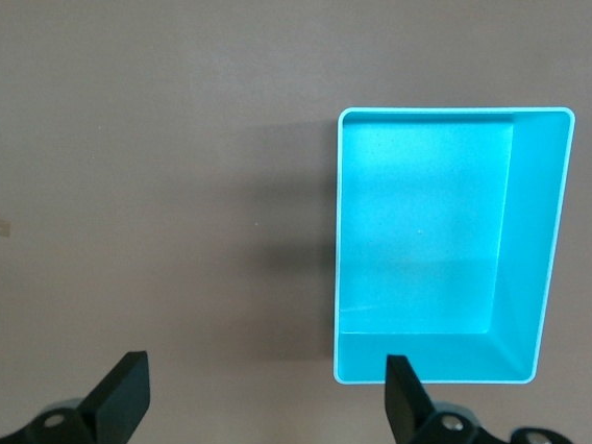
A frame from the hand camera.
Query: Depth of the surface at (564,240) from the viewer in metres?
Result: 0.538 m
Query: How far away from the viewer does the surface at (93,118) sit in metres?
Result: 0.510 m
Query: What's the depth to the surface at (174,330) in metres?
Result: 0.579 m
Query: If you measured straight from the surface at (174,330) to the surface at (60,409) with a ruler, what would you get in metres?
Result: 0.493 m
